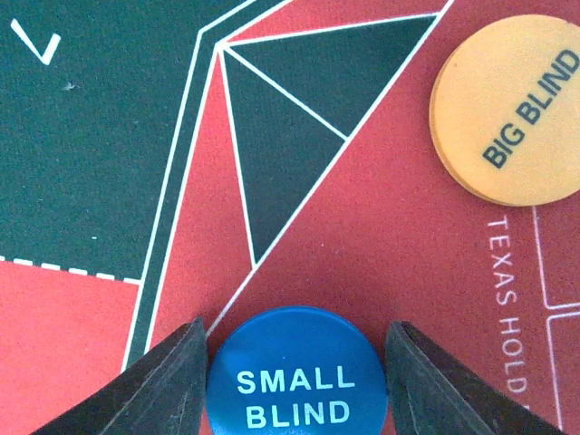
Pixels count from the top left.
Which has the larger depth value, the surface at 443,382 or the surface at 410,126? The surface at 410,126 is further.
Tell me the distance from the viewpoint to the surface at 228,349. I'd estimate 9.2 centimeters.
What depth does the camera see the surface at 373,410 at? It's about 9.2 centimeters away.
depth from camera for the surface at 365,126 Roughly 9.3 centimeters.
Depth estimate for the surface at 490,138, please. Around 9.0 centimeters.
How far does the surface at 513,334 lie from the point of view of this shot? The camera is 9.6 centimeters from the surface at 513,334.
Measure the straight-line distance from the surface at 490,138 to the surface at 228,349. Roughly 8.7 centimeters in a straight line.
